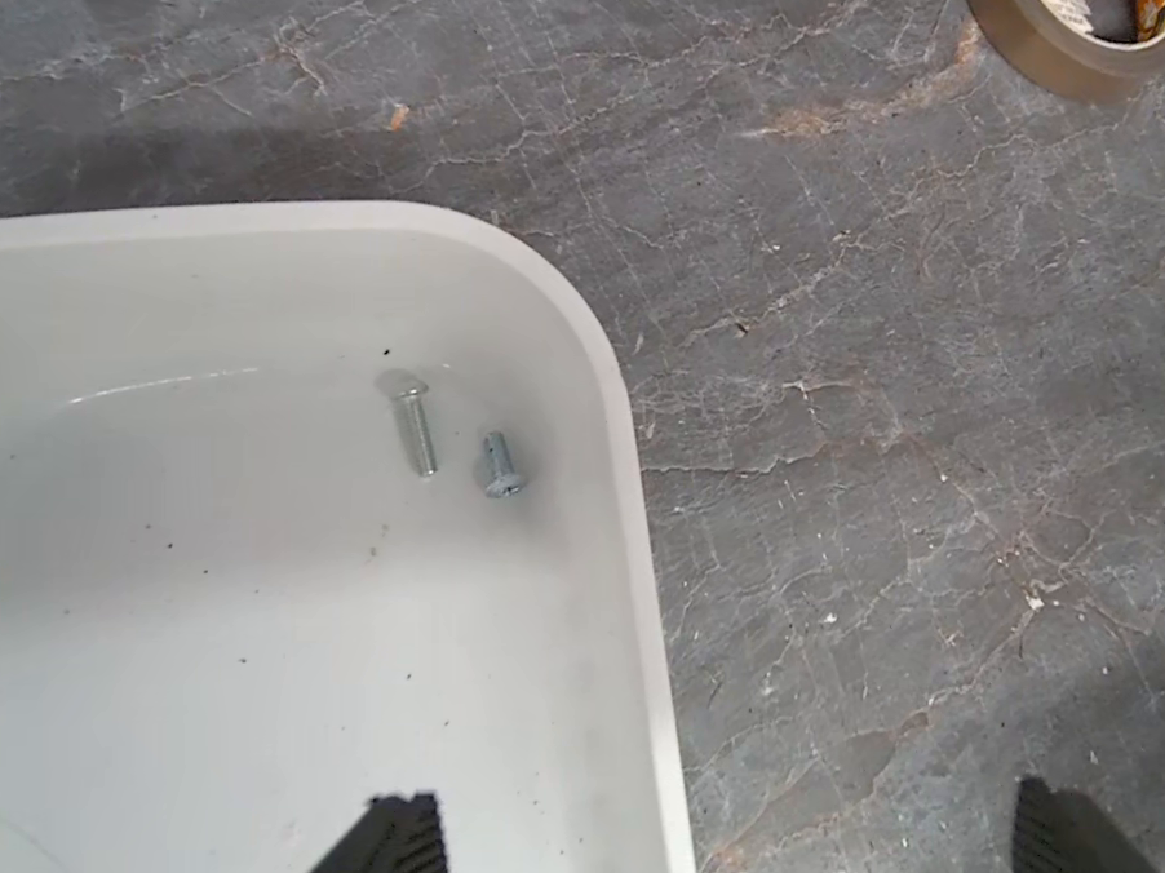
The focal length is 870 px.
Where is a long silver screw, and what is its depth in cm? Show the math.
Location: (407, 398)
Edge pixels: (410, 383), (421, 476)
Size in the image = sqrt((421 - 410)^2 + (476 - 383)^2) = 94 px
Real size ≈ 2.4 cm
Depth = focal length * real size / size in the image = 870 * 2.4 / 94 = 22.2 cm
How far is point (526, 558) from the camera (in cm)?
23.3
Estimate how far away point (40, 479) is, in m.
0.20
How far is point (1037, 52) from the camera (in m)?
0.31
